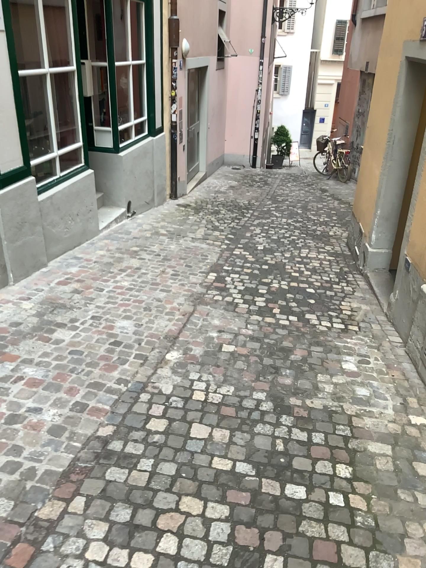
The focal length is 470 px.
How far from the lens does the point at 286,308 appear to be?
3.94m

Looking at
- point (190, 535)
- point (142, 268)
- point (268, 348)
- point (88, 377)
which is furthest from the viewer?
point (142, 268)

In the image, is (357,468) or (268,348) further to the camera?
(268,348)

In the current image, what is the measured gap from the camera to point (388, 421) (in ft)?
8.46

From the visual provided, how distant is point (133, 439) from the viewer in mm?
2324

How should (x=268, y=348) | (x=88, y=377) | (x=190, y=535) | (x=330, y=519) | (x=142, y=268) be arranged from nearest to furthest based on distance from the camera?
(x=190, y=535) → (x=330, y=519) → (x=88, y=377) → (x=268, y=348) → (x=142, y=268)

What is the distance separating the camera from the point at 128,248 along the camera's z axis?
4.90 m

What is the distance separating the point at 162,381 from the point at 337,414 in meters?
1.02

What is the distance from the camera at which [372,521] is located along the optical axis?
193 centimetres

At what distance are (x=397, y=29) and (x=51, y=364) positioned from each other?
3.95 meters

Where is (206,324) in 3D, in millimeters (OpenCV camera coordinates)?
(-44, 349, 3574)

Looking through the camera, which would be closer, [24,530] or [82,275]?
[24,530]

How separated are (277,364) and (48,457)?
1528 mm

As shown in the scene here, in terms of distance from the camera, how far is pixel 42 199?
14.1ft

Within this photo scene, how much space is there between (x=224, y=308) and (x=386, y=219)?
1.99 metres

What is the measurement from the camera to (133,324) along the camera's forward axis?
11.4 ft

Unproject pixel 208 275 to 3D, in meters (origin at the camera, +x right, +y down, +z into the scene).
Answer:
(-0.03, -0.03, 4.46)

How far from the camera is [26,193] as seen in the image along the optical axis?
395 centimetres

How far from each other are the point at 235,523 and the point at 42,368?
152 cm

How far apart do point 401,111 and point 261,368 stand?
9.08 ft

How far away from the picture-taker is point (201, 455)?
2.26 m

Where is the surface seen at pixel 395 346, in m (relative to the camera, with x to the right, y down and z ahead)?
(1.33, 0.50, 3.44)
